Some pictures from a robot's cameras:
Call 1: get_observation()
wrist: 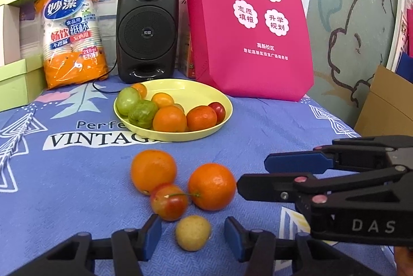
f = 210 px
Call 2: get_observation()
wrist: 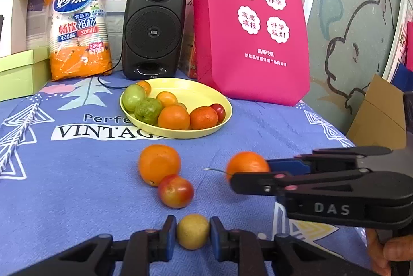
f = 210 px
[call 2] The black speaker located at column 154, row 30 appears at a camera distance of 36 centimeters.
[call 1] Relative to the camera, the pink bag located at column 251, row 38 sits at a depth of 37 centimeters.
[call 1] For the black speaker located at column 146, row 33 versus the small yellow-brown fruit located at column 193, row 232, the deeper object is the black speaker.
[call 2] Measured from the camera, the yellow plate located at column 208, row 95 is 39 centimeters away.
